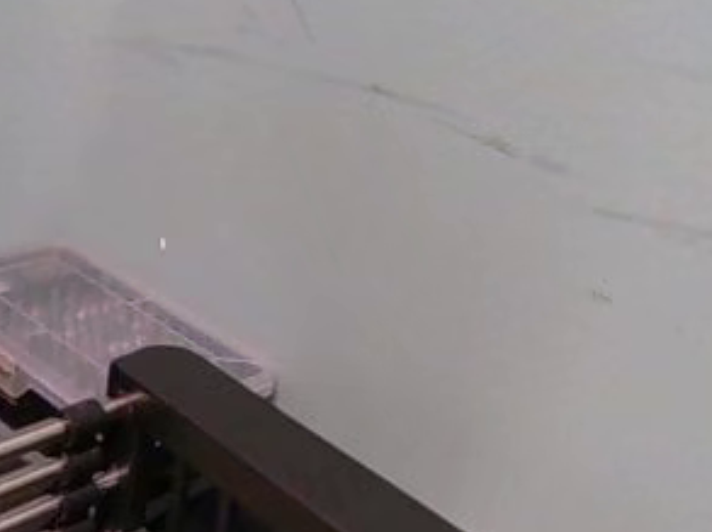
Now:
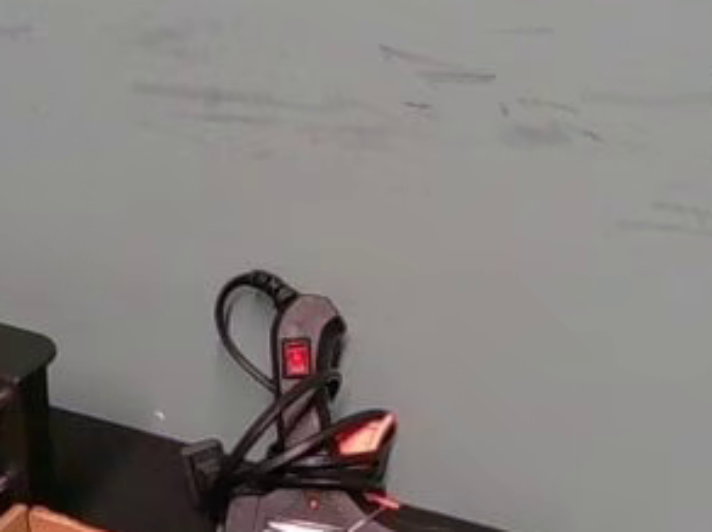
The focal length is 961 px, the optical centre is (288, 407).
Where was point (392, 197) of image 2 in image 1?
out of view
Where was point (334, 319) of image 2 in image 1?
out of view
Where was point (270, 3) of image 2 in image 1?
out of view
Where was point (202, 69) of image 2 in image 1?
out of view
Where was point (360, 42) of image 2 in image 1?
out of view
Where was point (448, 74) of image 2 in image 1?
out of view
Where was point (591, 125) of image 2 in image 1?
out of view
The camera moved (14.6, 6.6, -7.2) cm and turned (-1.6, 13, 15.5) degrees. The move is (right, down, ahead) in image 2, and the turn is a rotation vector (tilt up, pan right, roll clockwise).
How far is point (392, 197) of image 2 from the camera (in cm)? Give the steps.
Same point in image 1: out of view, so can't triangulate
Depth by eye ≈ 34.5 cm
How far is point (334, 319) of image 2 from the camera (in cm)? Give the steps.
Same point in image 1: out of view, so can't triangulate
Depth by eye ≈ 36.2 cm
